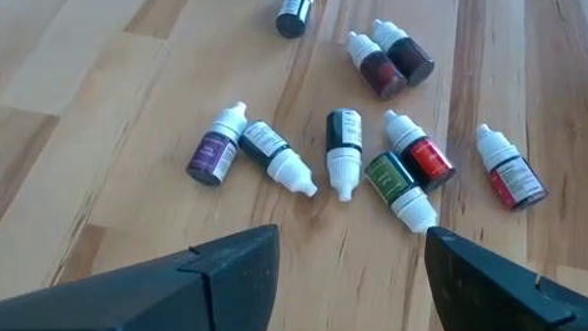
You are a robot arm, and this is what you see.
> If the image were rotated 180 degrees in its own plane, which side of the outlier bottle at (264, 145) would the dark bottle at (413, 61) be on, left or right?
A: right
B: left
B: left
> Putting the outlier bottle at (264, 145) into the spot the dark bottle at (413, 61) currently occupies means moving it which way in the image, right or left?
A: left
B: right
B: right
> Would a small move of the gripper to the camera's left take it farther from the white cap at (496, 149)?
A: no
B: yes
B: yes
